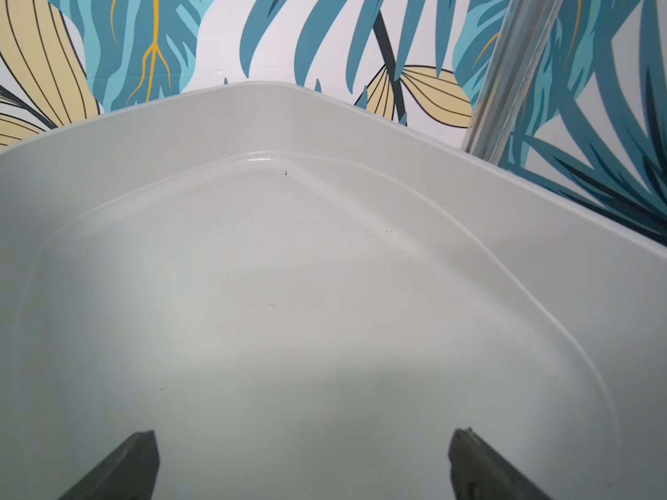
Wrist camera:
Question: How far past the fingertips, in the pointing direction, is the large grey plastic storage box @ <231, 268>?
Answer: The axial distance from the jaws to the large grey plastic storage box @ <231, 268> is 7.7 in.

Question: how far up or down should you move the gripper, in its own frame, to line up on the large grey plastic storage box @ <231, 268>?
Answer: For the arm to point straight at the large grey plastic storage box @ <231, 268>, its up/down shift in gripper coordinates is 1.5 in down.

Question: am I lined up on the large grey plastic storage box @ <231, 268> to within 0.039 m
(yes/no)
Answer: No.

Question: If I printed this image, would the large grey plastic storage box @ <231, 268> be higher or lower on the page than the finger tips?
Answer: The large grey plastic storage box @ <231, 268> is higher in the image.

